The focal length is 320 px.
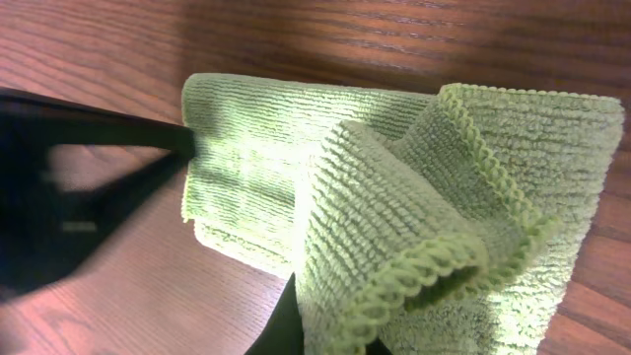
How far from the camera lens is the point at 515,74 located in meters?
0.120

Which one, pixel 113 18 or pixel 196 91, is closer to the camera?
pixel 196 91

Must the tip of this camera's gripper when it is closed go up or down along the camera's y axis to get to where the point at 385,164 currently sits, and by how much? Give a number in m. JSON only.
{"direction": "up", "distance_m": 0.038}

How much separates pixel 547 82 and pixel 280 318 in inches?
4.86

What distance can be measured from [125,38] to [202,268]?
0.542 ft

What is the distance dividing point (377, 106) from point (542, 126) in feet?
0.183

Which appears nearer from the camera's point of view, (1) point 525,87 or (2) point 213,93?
(1) point 525,87

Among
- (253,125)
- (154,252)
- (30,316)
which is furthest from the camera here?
(30,316)

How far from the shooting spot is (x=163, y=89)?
207mm

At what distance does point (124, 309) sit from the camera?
28.1cm

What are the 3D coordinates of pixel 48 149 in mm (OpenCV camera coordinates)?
(-88, -9, 106)

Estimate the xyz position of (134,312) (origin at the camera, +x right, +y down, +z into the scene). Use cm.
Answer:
(-15.4, 11.8, 27.4)

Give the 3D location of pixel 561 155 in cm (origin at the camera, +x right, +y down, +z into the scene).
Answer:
(7.6, -0.6, 9.7)

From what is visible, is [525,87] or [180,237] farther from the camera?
[180,237]

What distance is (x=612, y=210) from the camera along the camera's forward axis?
11.5 centimetres

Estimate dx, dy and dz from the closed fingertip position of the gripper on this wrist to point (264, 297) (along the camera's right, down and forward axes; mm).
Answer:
(-30, 41, 106)

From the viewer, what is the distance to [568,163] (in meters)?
0.097

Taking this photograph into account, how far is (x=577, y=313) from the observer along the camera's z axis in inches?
4.96

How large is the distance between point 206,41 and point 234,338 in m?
0.195

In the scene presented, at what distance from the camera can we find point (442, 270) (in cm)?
6.2

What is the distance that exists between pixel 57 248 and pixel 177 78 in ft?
0.401

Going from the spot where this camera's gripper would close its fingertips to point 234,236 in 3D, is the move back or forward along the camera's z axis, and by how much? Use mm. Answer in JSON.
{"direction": "forward", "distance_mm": 75}

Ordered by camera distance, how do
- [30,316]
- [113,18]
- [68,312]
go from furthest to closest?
[30,316]
[68,312]
[113,18]

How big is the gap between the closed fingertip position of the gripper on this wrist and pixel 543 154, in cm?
8.3

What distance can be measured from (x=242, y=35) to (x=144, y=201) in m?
0.099

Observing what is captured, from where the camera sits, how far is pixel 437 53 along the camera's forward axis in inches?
5.16

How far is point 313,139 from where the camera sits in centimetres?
14.2
